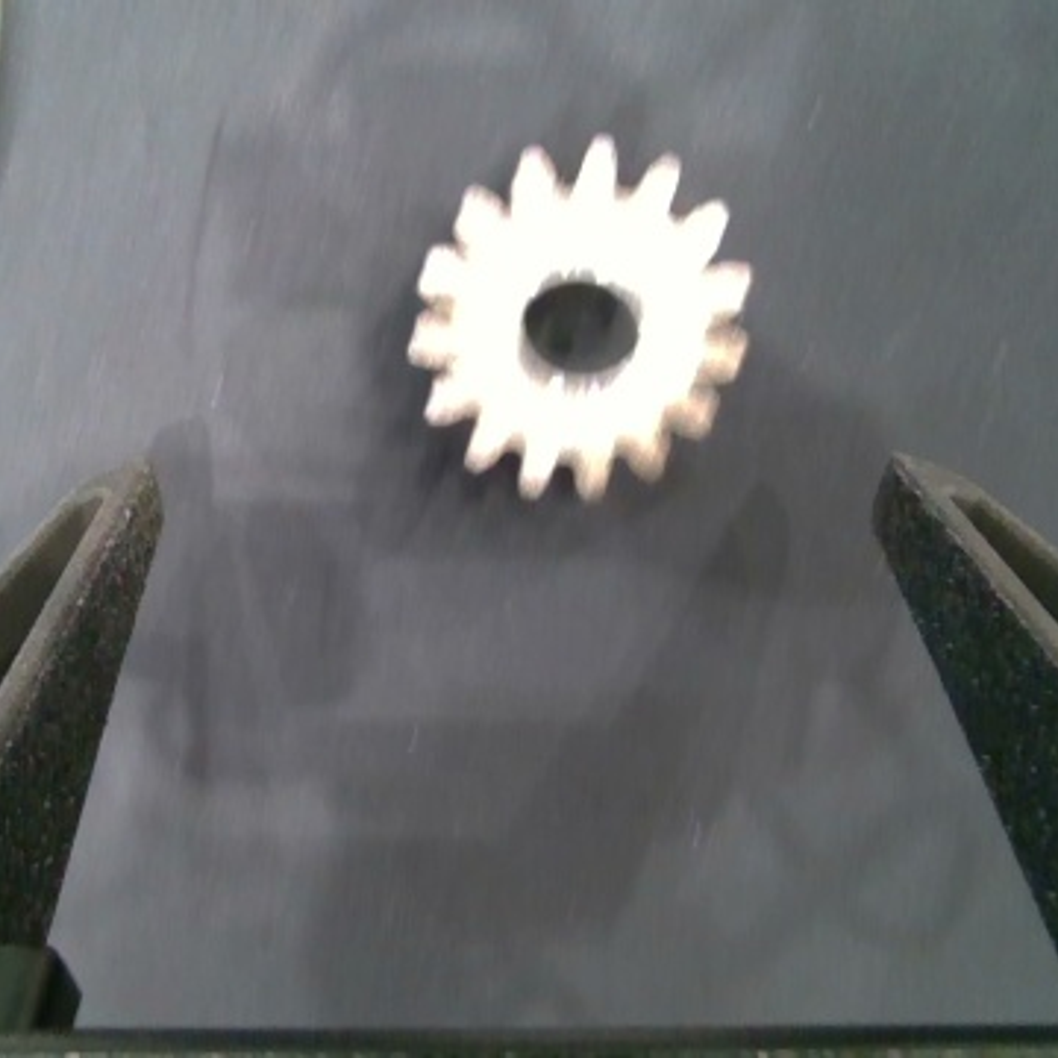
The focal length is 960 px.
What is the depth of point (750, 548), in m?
0.154
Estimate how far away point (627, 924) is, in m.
0.182
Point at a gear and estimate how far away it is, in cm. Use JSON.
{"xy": [589, 236], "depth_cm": 11.6}
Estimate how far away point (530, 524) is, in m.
0.155
